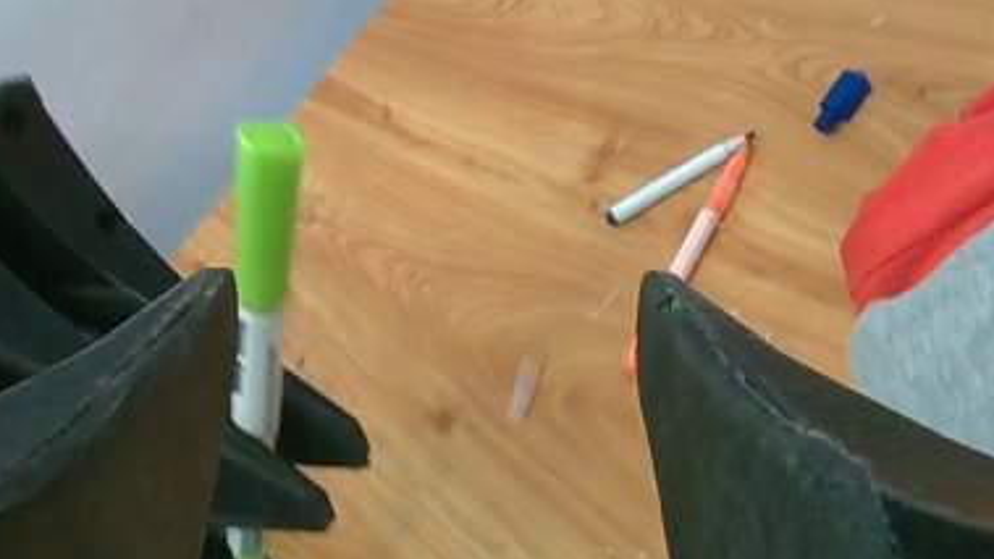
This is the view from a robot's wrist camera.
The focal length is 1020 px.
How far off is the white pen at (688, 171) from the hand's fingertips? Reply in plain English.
The fingertips are 40.0 centimeters from the white pen at (688, 171).
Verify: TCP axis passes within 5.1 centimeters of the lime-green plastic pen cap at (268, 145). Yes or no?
Yes
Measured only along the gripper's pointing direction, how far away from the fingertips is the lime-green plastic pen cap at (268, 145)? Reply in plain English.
The lime-green plastic pen cap at (268, 145) is 3.4 centimeters ahead.
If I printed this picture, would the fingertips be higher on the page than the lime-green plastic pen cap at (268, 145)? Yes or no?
No.
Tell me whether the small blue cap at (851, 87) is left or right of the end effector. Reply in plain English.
From what I can see, right.
